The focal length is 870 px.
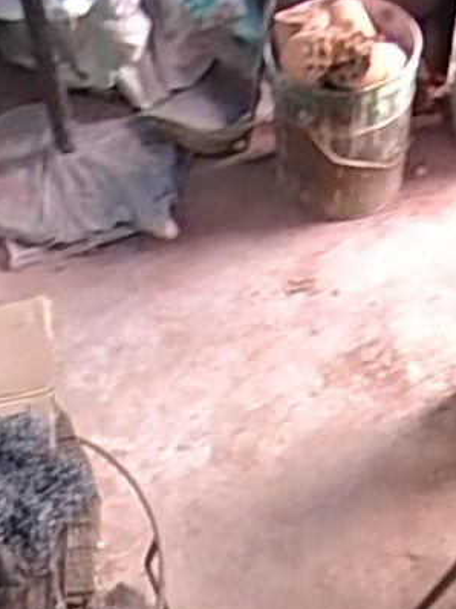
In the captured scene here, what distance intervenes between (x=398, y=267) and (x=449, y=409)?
0.350 metres

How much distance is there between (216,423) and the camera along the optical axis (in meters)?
1.587

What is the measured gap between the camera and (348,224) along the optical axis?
6.141 feet

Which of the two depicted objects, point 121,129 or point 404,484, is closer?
point 404,484

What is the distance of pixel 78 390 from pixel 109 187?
0.498 metres

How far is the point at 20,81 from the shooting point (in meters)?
2.271

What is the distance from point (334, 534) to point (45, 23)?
1.137 metres

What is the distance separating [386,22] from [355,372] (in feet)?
2.269

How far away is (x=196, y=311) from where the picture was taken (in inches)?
69.52

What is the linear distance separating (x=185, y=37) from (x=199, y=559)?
116.5 centimetres

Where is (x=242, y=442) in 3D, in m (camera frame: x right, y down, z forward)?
(0.026, 0.249, 1.553)

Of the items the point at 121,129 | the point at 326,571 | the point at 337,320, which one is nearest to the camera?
the point at 326,571

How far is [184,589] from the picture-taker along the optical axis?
1380 mm

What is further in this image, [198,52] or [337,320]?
[198,52]

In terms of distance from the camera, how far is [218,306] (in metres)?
1.774

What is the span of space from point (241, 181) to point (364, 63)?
44.0cm

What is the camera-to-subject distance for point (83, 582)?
2.122 ft

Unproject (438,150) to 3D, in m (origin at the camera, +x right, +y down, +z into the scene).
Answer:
(0.465, -0.333, 1.962)

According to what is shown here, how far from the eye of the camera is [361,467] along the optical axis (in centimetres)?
151.2

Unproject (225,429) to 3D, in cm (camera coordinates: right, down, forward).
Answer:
(-0.4, 22.7, 157.5)

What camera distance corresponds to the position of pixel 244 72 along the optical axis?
2.151 meters

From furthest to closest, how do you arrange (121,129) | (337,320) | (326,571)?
1. (121,129)
2. (337,320)
3. (326,571)
